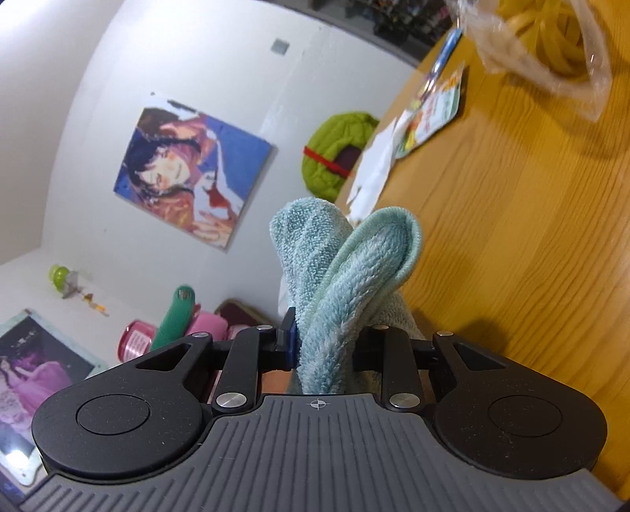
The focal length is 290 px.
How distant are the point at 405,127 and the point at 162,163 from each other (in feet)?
5.23

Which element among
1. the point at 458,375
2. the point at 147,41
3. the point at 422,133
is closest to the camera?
the point at 458,375

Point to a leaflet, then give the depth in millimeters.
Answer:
[433,110], 349 millimeters

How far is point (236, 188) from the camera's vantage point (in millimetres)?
1607

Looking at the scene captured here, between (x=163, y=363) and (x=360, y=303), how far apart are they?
6.1 centimetres

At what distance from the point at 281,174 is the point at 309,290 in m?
1.58

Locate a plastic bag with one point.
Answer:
[551, 51]

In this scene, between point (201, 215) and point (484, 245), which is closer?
point (484, 245)

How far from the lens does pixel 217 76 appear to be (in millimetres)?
1417

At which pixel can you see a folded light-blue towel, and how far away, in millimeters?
(354, 271), 91 millimeters

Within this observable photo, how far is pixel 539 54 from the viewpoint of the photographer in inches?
4.72

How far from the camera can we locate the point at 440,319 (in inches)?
7.67

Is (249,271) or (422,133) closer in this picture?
(422,133)

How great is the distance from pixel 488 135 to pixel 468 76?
142mm

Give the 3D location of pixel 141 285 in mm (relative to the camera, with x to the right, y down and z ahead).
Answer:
(-1249, 237, 1740)

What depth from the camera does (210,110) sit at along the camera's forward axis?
1470 mm

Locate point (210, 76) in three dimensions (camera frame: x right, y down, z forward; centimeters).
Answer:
(-65.5, -102.2, 141.3)

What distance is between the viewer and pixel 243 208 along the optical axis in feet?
5.38

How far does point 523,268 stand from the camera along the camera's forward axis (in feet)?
0.45

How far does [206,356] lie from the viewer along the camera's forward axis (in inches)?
3.03
